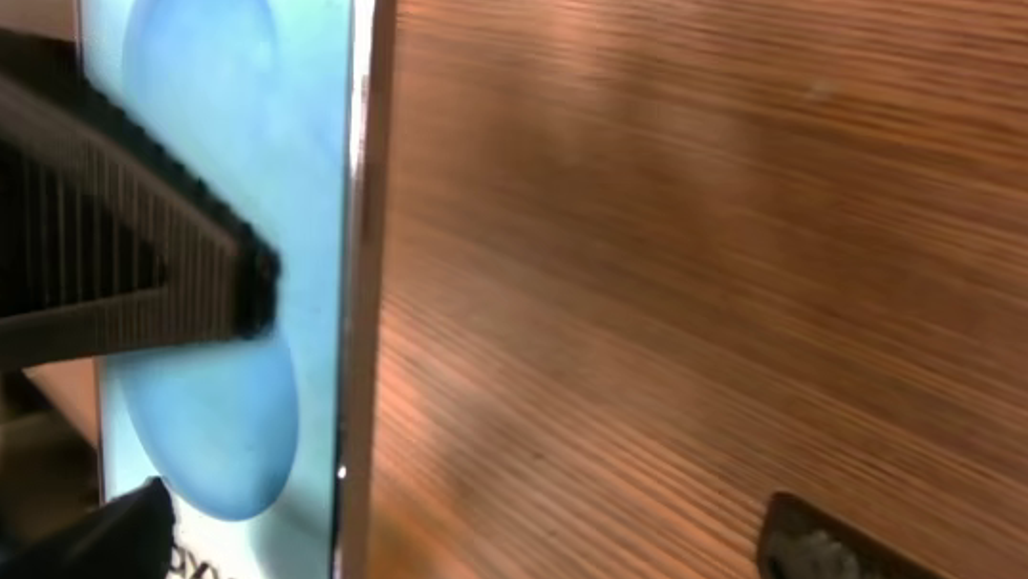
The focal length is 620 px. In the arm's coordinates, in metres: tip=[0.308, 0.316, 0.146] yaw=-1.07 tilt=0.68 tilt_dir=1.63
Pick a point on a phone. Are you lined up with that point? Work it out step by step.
Phone: pixel (237, 37)
Going straight down, the gripper lands at: (725, 338)
Offset right in the picture ~ -0.027 m
Offset up in the picture ~ 0.071 m
Picture right, in the arm's axes = (cos(yaw), sin(yaw)) = (cos(-1.07), sin(-1.07)) = (0.480, -0.877)
Picture up, in the arm's axes = (-sin(yaw), cos(yaw)) = (0.877, 0.480)
Move = offset right * picture right + offset up * picture up = -0.027 * (0.480, -0.877) + 0.071 * (0.877, 0.480) = (0.049, 0.058) m
New position = tip + move = (0.308, 0.316) + (0.049, 0.058) = (0.357, 0.374) m
Length of the move = sqrt(0.049**2 + 0.058**2) = 0.076 m
Lined up (within 0.02 m)? 0.076 >= 0.02, so no
